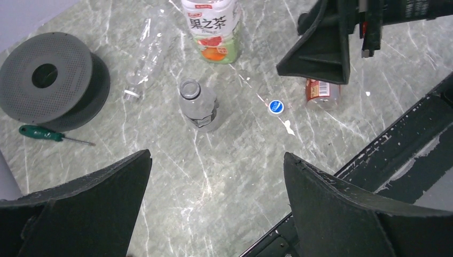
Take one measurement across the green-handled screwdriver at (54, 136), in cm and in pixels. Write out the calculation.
True size ≈ 15.6 cm
Opposite edges: (19, 129), (95, 144)
Size in the image = √((95 − 19)² + (144 − 129)²) = 77 px
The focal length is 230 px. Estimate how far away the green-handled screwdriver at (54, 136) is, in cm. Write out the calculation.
Distance = focal length × true size / size in the image = 230 × 15.6 / 77 = 46.6 cm
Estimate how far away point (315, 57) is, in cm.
22.6
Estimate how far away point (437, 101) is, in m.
0.446
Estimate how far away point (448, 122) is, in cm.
43.3
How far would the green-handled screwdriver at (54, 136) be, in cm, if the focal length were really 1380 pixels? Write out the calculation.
Distance = focal length × true size / size in the image = 1380 × 15.6 / 77 = 279.6 cm
